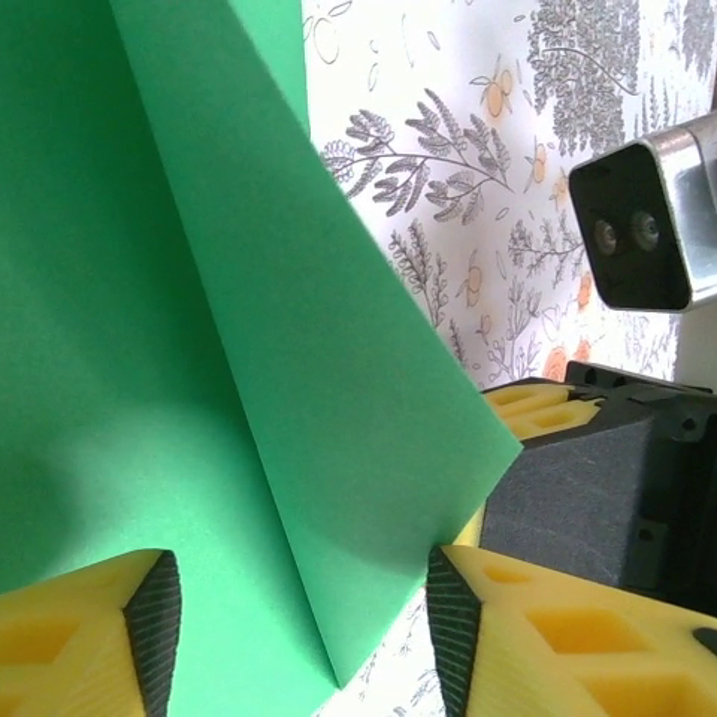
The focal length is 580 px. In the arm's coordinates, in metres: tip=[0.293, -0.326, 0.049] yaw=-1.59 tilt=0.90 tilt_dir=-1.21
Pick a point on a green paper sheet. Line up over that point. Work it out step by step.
Green paper sheet: pixel (39, 404)
Spot straight below the gripper: (175, 517)
Error right in the picture ≈ -0.026 m
Error up in the picture ≈ 0.029 m
Picture right, in the arm's axes = (cos(yaw), sin(yaw)) = (cos(-1.59), sin(-1.59)) = (-0.019, -1.000)
Picture up, in the arm's axes = (-sin(yaw), cos(yaw)) = (1.000, -0.019)
Move = error right * picture right + error up * picture up = -0.026 * (-0.019, -1.000) + 0.029 * (1.000, -0.019) = (0.029, 0.025) m
Target = tip + move = (0.293, -0.326) + (0.029, 0.025) = (0.322, -0.301) m
Length of the move = sqrt(0.029^2 + 0.025^2) = 0.038 m
Already lined up (within 0.02 m)? 0.038 >= 0.02, so no
